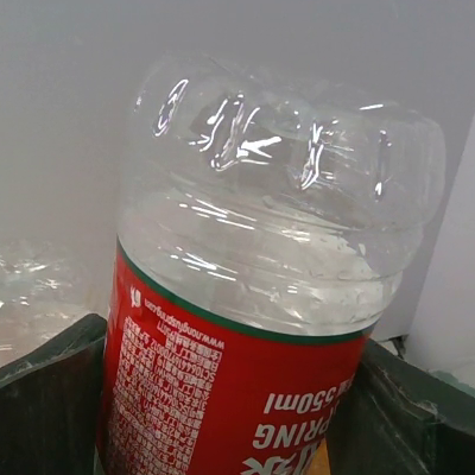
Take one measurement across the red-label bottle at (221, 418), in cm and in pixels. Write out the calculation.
Actual size ≈ 4.5 cm
Opposite edges: (105, 380), (315, 449)
Size in pixels = √((315 - 105)² + (449 - 380)²) = 221 px
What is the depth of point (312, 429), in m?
0.100
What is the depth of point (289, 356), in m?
0.085
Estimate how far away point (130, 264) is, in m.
0.088
